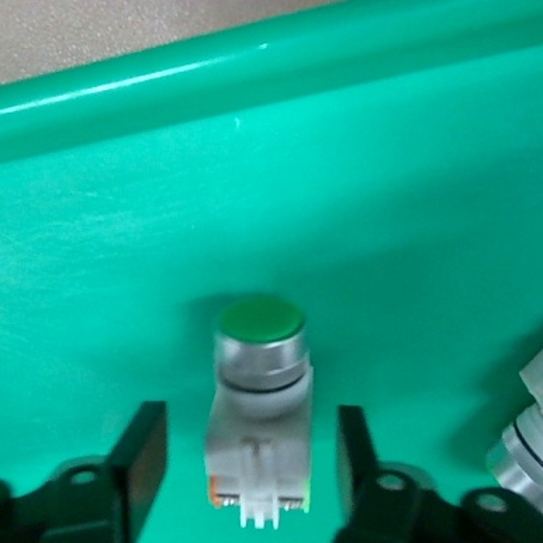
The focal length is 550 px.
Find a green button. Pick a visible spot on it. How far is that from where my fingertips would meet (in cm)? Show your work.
Where the fingertips would meet: pixel (250, 454), depth ≈ 16.4 cm
Green button: pixel (259, 403), depth ≈ 15.1 cm
Forward = object depth - fingertip depth = 15.1 - 16.4 = -1.3 cm
Right of the fingertips ≈ 0.3 cm
Down from the fingertips ≈ -1.9 cm
Distance = √(forward² + right² + down²) = √((-1.3)² + 0.3² + (-1.9)²) = 2.3 cm
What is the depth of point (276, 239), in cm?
16.6
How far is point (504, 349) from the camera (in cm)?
17.7
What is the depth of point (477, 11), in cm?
11.6
